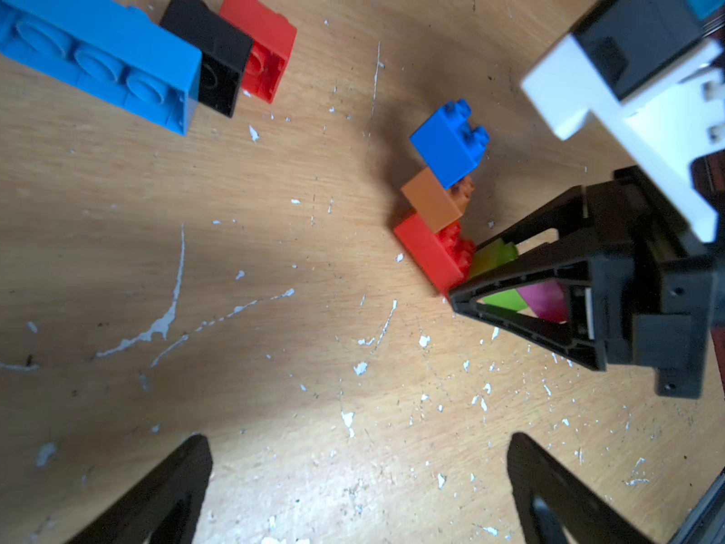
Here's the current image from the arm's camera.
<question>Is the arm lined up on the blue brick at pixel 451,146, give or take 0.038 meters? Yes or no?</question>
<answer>No</answer>
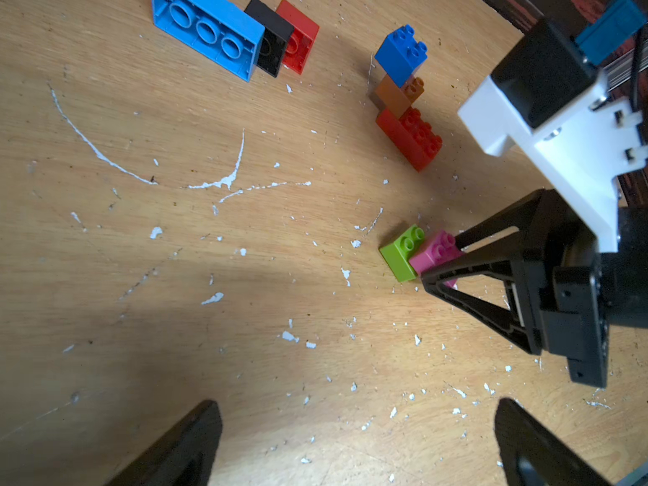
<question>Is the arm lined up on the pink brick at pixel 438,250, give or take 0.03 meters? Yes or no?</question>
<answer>No</answer>
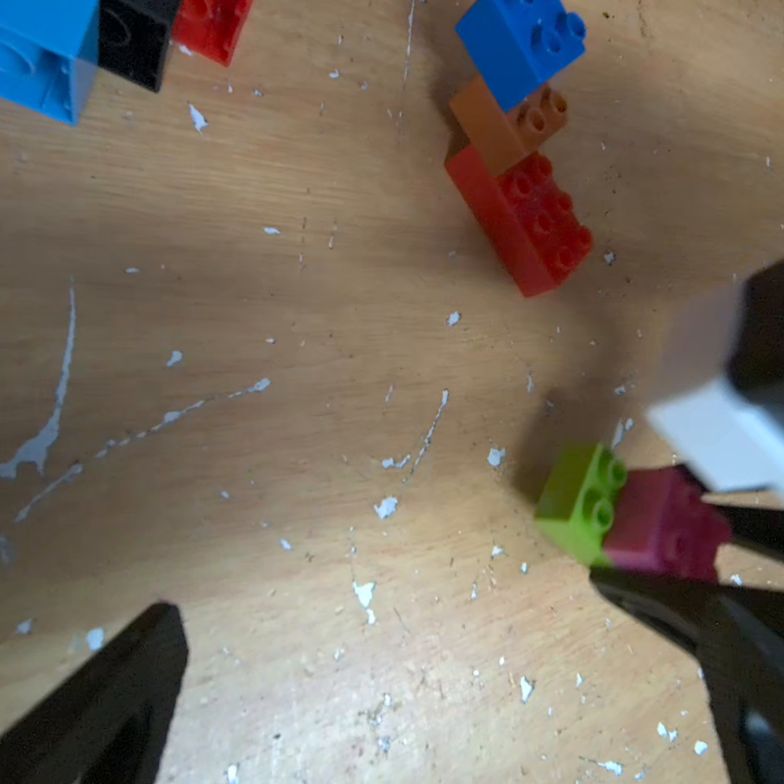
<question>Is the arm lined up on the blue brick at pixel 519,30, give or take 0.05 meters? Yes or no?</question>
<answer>No</answer>
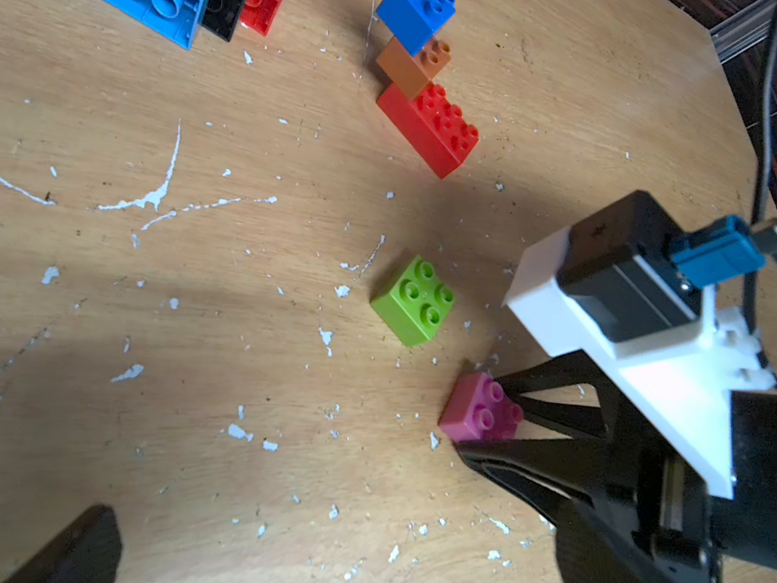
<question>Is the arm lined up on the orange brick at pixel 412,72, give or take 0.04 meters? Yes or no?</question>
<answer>No</answer>
